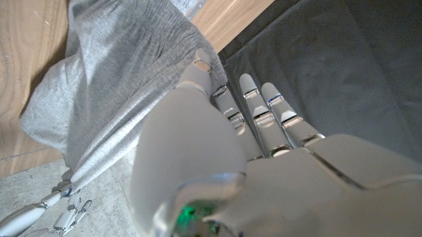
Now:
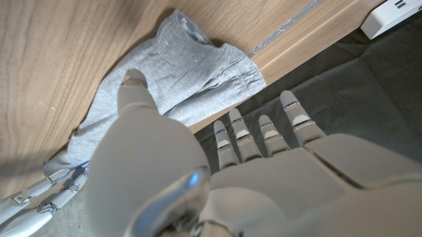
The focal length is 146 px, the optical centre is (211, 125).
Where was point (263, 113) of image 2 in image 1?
[246, 53]
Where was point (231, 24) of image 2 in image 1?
out of view
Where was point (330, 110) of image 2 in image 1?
[304, 39]
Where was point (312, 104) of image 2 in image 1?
[289, 35]
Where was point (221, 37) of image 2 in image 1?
out of view
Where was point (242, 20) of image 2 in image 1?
out of view
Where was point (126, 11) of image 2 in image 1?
out of view
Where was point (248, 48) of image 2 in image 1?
out of view
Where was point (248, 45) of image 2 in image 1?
out of view
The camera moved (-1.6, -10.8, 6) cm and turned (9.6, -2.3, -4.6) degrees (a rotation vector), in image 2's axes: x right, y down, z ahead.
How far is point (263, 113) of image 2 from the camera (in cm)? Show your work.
Same point in image 1: (246, 53)
Lens distortion: small, but non-square pixels can throw off triangulation
Depth by eye: about 53.0 cm
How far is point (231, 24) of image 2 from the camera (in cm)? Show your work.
Same point in image 1: out of view, so can't triangulate
Depth by eye: about 20.8 cm
